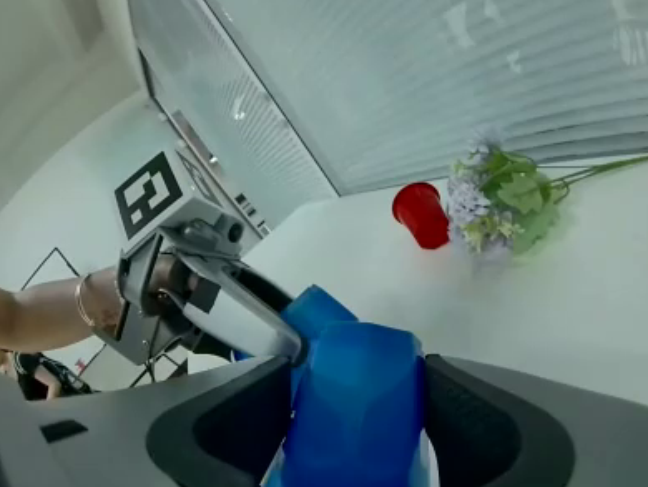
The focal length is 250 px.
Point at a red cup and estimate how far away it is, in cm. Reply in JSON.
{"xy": [417, 205], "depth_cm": 32.1}
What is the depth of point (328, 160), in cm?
71.5
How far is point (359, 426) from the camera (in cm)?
6.7
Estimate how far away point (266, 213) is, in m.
1.55
